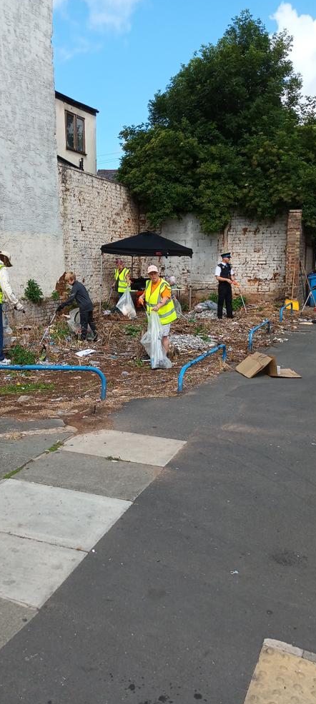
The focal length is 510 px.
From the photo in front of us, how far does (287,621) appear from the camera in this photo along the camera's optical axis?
273 centimetres

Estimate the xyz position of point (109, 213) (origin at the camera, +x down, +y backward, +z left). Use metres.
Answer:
(-4.44, -16.27, 1.54)

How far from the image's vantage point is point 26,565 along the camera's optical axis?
3152 millimetres

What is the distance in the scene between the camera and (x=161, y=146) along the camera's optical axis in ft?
55.8

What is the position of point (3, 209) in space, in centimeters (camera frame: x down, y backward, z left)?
(-316, -1129, 342)

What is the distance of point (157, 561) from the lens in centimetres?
323

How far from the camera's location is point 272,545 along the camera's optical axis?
344 cm

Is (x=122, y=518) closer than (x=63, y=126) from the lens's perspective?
Yes

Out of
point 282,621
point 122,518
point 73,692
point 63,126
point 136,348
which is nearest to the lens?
point 73,692

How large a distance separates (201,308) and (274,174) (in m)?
5.02

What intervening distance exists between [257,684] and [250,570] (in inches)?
32.9

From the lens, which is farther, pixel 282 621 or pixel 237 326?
pixel 237 326

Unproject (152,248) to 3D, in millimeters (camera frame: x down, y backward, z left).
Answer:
(-2797, -13774, 146)

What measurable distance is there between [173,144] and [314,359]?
34.0 ft

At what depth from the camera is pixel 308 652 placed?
2519 millimetres

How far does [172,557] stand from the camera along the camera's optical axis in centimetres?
327

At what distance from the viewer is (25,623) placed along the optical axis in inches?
106

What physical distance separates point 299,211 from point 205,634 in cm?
1546

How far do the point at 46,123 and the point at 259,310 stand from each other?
813 cm

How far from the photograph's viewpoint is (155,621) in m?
2.71

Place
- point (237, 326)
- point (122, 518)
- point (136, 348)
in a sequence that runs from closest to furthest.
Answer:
point (122, 518) → point (136, 348) → point (237, 326)

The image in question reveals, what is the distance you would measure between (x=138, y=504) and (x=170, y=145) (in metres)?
15.3

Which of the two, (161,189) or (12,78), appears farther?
(161,189)
